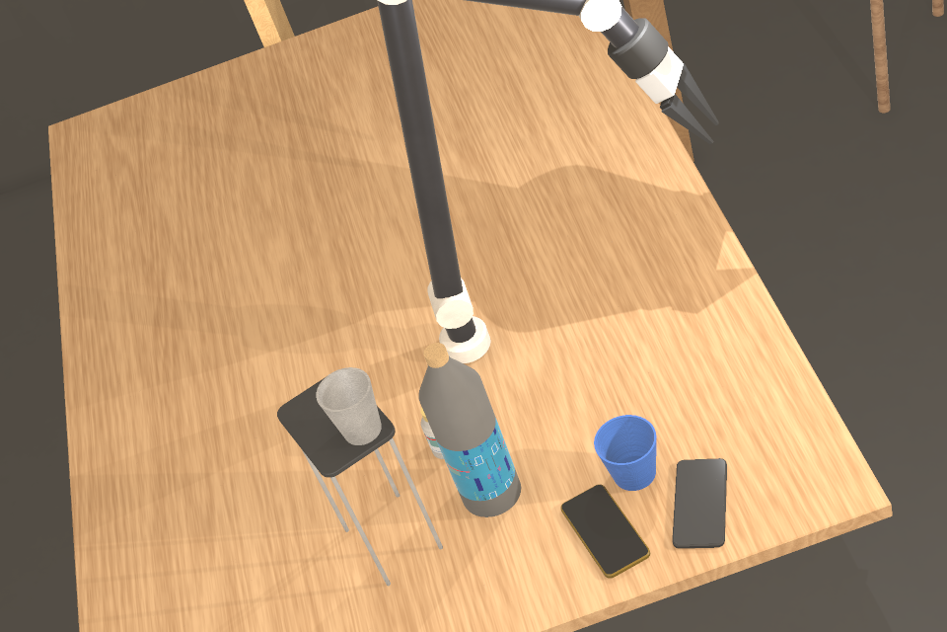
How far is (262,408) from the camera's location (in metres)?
2.415

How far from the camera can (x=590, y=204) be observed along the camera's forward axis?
254.7 centimetres

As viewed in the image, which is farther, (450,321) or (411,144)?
(450,321)

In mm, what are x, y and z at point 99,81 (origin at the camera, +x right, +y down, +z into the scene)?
(-1028, -643, 4148)

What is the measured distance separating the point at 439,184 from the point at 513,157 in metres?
0.563

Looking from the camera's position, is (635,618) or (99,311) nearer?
(99,311)

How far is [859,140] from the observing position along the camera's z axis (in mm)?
3586

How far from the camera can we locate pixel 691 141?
373.3 cm

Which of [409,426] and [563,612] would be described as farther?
[409,426]

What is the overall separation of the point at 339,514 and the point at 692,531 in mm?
506

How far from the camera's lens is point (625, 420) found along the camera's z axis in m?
2.120

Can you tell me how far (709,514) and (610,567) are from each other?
0.505 ft

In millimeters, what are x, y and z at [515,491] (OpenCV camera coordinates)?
(60, 249, 2152)

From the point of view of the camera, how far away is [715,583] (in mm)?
2865

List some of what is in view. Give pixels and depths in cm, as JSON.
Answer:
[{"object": "phone", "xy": [699, 504], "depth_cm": 207.1}]

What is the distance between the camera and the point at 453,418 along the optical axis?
199.7 cm

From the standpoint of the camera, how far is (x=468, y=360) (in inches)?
92.96

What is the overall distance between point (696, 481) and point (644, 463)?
0.084 m
